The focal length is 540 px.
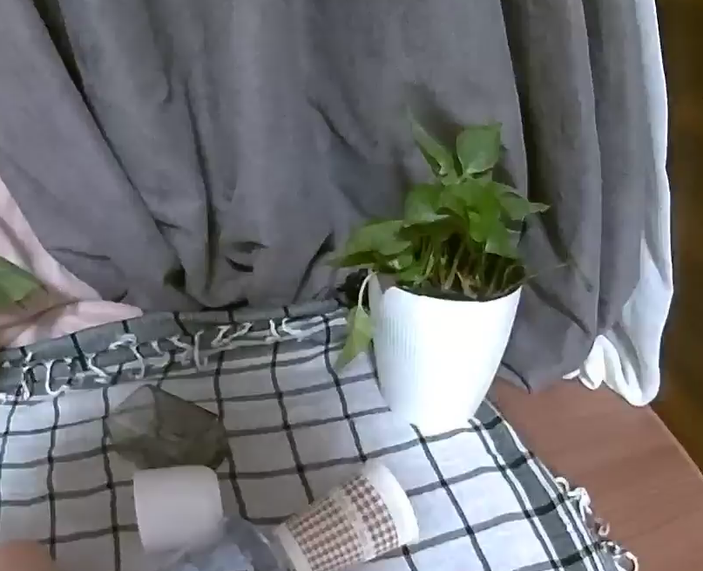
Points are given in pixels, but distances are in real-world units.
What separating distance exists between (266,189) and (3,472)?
39.9cm

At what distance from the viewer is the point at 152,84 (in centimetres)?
46.6

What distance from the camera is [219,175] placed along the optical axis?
531 mm

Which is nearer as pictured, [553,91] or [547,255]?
[553,91]

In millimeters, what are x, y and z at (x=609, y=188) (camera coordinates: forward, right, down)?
(486, 257, -108)

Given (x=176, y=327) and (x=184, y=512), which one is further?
(x=176, y=327)

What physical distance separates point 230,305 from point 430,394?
26.8 cm

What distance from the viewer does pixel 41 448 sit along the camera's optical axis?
1.576 ft

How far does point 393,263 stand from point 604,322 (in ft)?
0.919

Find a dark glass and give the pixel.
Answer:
(171,431)

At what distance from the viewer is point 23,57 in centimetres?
38.3

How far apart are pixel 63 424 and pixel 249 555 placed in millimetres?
314

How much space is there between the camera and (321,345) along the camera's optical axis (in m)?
0.635

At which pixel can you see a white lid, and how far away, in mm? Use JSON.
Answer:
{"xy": [178, 509], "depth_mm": 365}

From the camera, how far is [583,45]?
0.407 meters

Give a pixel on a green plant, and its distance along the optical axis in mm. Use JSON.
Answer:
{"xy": [442, 344], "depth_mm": 463}

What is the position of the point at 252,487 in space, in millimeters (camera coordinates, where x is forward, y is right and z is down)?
(453, -88, 182)

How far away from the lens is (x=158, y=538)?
356mm

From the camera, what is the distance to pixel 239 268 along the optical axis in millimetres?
619
